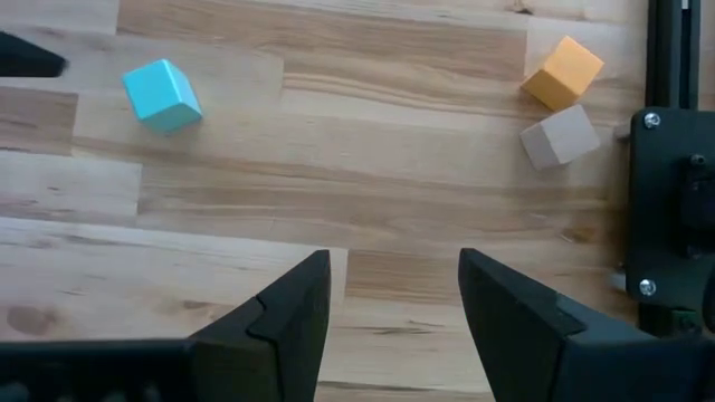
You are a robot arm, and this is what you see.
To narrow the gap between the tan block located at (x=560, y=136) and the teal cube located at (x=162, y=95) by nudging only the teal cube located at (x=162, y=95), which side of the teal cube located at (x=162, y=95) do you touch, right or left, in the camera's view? left
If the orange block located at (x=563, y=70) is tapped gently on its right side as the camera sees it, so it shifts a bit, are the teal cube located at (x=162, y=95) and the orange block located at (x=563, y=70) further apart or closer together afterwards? closer together
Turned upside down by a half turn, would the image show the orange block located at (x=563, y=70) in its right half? no
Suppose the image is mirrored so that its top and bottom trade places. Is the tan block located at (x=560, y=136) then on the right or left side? right
